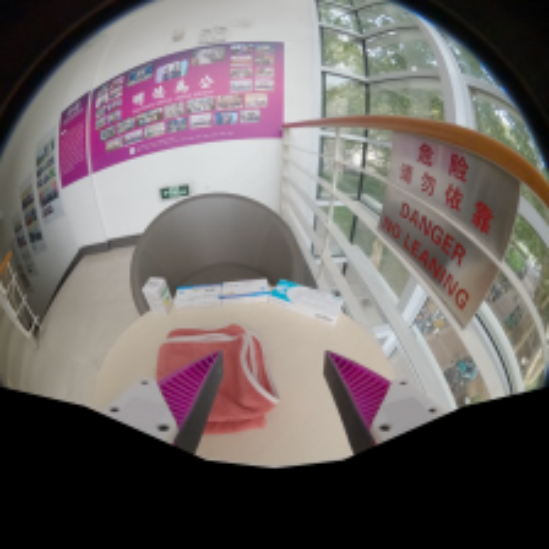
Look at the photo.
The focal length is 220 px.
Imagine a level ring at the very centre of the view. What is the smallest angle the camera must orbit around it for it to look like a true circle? about 53 degrees
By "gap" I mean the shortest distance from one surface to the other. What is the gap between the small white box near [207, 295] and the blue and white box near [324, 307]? about 10.8 cm
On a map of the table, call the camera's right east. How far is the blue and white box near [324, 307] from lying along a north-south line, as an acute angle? about 64 degrees
